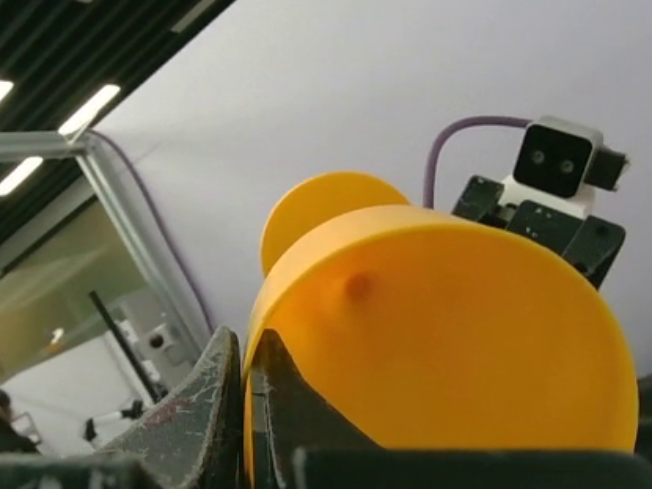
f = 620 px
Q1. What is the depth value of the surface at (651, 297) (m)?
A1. 0.728 m

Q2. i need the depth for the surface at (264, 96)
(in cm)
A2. 85.8 cm

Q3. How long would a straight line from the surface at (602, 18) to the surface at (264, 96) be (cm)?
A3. 41.9 cm

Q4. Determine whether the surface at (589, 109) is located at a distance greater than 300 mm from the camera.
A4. yes

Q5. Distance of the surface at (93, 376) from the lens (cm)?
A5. 367.4 cm

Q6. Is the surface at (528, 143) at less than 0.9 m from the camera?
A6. yes

